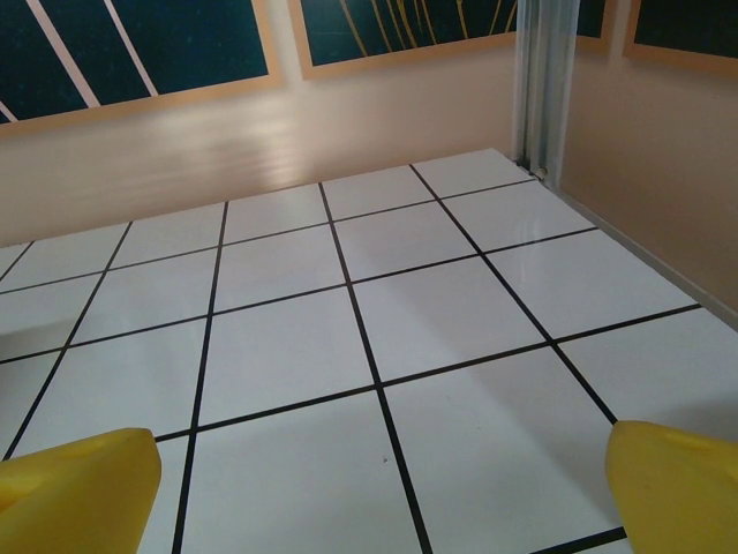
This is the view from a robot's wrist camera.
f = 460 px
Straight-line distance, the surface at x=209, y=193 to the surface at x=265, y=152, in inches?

2.9 inches

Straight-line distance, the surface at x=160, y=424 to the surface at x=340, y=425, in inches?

3.9 inches

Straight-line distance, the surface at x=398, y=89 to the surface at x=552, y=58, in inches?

6.1 inches

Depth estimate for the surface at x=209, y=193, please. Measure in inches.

19.0 inches

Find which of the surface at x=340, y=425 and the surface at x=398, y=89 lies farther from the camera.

The surface at x=398, y=89

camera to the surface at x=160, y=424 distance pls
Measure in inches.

9.6 inches

